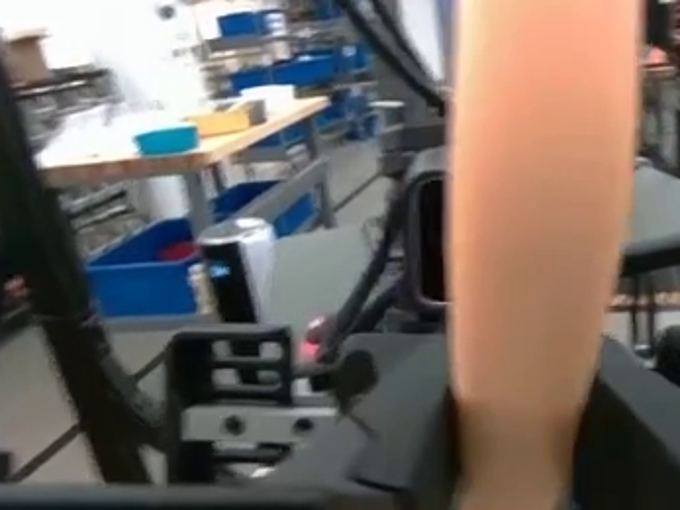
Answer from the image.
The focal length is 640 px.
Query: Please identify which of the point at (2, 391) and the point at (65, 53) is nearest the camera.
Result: The point at (2, 391).
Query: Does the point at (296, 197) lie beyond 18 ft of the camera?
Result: No.
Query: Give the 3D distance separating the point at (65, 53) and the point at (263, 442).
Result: About 13.2 ft.
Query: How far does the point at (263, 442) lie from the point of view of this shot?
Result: About 0.7 ft.
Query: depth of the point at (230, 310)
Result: About 4.9 ft.
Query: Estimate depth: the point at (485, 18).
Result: About 0.2 ft.
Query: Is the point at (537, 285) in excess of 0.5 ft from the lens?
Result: No.
